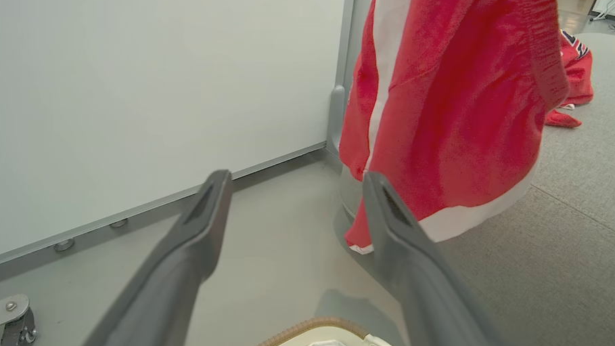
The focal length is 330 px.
Find the depth of the point at [8, 283]. (Unit: centimeters) Round it.

59

Need depth of the point at [116, 280] from the camera. (Unit: centimeters) Round it.

62

Estimate the distance between the camera and the point at [88, 219]. (Unit: centimeters) Round it.

62

How much distance separates the camera from the point at [7, 293] in centimeters? Round it.

58

What's the distance to the point at [187, 122] from the camera position in centimeters? Round it.

64

Please report the distance between the lens and the point at [307, 147]. (Unit: centimeters) Round it.

91

Are the camera and the point at [586, 95] less than 90cm apart?

yes

